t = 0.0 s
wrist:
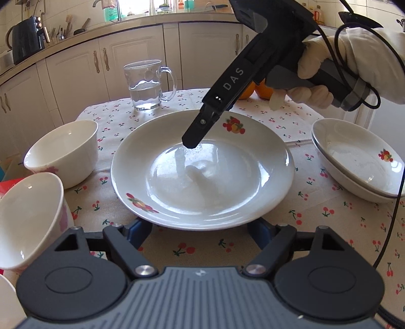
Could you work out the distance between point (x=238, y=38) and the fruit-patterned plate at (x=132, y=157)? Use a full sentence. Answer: The Euclidean distance from point (x=238, y=38) to the fruit-patterned plate at (x=132, y=157) measures 110.4cm.
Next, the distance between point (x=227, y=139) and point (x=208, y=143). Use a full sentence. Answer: Point (x=227, y=139) and point (x=208, y=143) are 2.5cm apart.
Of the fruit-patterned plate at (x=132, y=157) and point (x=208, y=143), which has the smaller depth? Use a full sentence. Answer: Of point (x=208, y=143) and the fruit-patterned plate at (x=132, y=157), the one nearer the lens is the fruit-patterned plate at (x=132, y=157).
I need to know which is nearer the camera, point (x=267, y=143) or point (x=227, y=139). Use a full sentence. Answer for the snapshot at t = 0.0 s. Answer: Of point (x=267, y=143) and point (x=227, y=139), nearest the camera position is point (x=267, y=143).
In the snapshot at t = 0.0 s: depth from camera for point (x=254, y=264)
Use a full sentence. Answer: The z-distance from the camera to point (x=254, y=264) is 6.2cm.
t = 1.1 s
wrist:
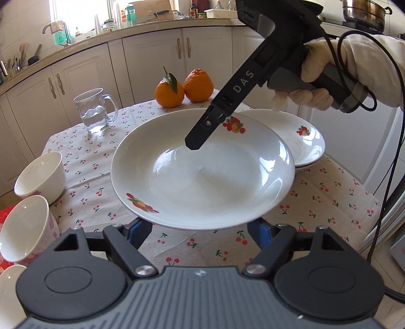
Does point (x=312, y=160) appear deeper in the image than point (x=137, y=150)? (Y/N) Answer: Y
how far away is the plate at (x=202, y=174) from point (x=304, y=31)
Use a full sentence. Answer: The direct distance between point (x=304, y=31) and the plate at (x=202, y=174) works out to 17.1cm.
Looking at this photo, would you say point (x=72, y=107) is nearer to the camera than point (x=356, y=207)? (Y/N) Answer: N
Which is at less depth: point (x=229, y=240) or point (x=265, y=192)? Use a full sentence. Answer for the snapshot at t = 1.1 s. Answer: Of point (x=229, y=240) and point (x=265, y=192), the shallower in depth is point (x=265, y=192).
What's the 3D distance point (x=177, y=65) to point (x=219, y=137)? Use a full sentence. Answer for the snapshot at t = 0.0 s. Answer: A string stretched from point (x=177, y=65) to point (x=219, y=137) would measure 94.0cm.
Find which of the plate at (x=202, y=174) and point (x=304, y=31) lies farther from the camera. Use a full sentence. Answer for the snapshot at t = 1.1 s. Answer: Out of the plate at (x=202, y=174) and point (x=304, y=31), the one further from the camera is the plate at (x=202, y=174).
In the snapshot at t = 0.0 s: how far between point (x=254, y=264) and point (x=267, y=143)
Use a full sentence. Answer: The distance of point (x=254, y=264) from point (x=267, y=143) is about 15.3cm.
